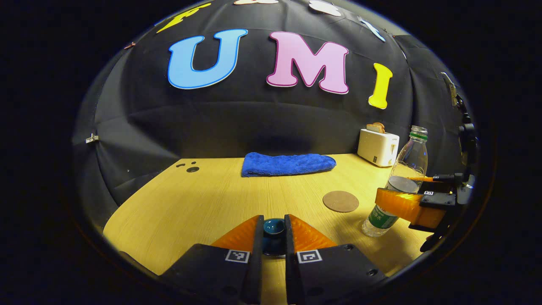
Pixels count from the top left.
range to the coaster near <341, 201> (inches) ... 11.7
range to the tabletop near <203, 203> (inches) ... 11.7
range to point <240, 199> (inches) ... 13.0
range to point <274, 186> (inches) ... 15.9
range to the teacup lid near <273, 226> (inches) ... 4.8
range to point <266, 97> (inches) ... 19.2
